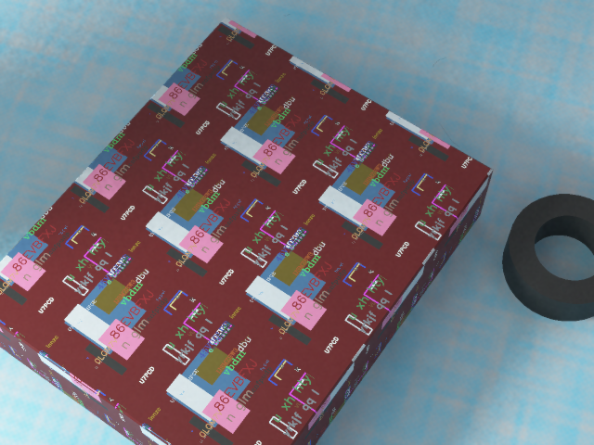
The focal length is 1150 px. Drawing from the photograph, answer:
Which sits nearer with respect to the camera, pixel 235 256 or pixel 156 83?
pixel 235 256

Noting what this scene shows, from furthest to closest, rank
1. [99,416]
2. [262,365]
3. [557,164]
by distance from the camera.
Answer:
[557,164] > [99,416] > [262,365]

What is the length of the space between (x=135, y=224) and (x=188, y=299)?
0.042 meters

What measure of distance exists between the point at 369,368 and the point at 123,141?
0.146 meters

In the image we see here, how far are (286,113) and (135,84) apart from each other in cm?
9.8

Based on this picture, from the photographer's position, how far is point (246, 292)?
1.544ft

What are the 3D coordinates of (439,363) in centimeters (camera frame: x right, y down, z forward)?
(6.2, 6.2, 50.1)

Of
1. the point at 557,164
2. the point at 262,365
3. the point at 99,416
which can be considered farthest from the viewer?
the point at 557,164

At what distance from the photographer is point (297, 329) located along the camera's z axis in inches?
18.22

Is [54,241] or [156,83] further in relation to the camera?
[156,83]

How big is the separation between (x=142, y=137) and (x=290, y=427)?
0.148 metres

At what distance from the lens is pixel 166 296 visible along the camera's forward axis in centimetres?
47.0

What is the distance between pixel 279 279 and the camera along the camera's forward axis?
473 millimetres

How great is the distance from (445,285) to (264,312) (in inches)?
3.81

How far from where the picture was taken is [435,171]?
19.58 inches

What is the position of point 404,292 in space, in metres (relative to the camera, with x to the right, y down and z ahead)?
(0.044, 0.029, 0.471)

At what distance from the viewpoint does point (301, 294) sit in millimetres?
470

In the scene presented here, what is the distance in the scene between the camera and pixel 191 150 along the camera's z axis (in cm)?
50.3

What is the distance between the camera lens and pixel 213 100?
1.691 feet

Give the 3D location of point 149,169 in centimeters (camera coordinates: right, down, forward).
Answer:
(-6.4, -2.3, 49.9)

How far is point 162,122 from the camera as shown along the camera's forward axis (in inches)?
20.07

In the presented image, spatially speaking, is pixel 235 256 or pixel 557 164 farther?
pixel 557 164

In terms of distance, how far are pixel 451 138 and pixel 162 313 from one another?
0.175m
